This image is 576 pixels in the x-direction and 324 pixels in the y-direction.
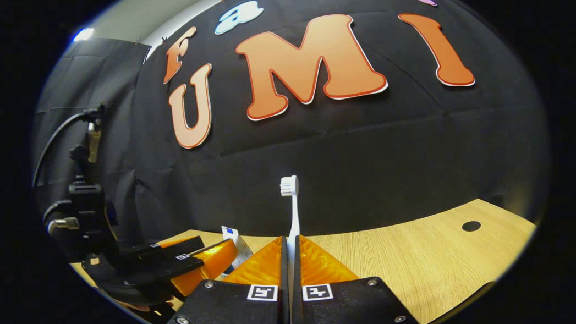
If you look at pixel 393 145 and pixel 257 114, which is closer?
pixel 393 145

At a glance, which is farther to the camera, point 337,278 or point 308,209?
point 308,209

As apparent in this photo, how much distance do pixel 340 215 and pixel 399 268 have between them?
0.228 meters

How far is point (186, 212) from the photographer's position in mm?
670

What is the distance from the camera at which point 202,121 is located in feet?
1.739

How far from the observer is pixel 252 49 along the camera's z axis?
15.53 inches

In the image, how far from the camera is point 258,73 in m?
0.405

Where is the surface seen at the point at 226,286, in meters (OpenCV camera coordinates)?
(-0.030, 0.068, 0.060)

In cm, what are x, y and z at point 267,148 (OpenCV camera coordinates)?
(-5.2, -4.0, 44.9)

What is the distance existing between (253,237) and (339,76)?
0.567m

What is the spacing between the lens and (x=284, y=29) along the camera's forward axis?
35.7cm

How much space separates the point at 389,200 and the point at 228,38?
739mm

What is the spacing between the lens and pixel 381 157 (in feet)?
1.151

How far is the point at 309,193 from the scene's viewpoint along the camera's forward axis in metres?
0.433

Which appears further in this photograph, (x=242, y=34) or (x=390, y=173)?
(x=242, y=34)

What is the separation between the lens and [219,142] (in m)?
0.515

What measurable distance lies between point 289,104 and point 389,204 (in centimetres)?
36.6
